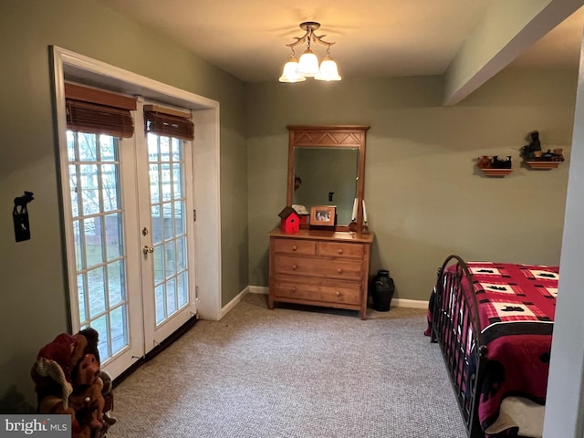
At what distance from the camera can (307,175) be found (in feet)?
14.1

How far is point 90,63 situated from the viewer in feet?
6.95

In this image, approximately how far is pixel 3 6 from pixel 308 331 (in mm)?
3013

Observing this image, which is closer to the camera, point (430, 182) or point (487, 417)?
point (487, 417)

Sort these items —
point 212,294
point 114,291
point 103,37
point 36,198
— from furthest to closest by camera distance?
point 212,294 > point 114,291 > point 103,37 > point 36,198

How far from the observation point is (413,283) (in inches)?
167

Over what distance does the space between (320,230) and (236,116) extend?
1459mm

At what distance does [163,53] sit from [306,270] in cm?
227

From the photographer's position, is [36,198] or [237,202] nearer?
[36,198]

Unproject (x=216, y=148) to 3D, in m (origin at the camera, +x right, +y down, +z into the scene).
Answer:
(-0.68, -0.63, 3.61)

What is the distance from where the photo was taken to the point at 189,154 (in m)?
3.58

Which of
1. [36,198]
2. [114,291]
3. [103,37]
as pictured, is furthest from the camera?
[114,291]

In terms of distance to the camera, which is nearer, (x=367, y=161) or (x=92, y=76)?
(x=92, y=76)

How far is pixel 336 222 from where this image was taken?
4246mm

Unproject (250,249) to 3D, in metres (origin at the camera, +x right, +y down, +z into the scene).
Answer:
(-0.47, 0.35, 4.59)

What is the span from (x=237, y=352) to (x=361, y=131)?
2432mm

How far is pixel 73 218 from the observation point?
2291mm

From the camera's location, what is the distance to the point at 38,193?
1.88m

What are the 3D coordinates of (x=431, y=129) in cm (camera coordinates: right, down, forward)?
(138, -89, 398)

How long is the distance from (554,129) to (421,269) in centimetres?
181

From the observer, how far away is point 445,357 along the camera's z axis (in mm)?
2832

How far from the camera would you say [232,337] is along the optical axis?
3.46 meters

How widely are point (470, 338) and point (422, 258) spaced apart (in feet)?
6.40
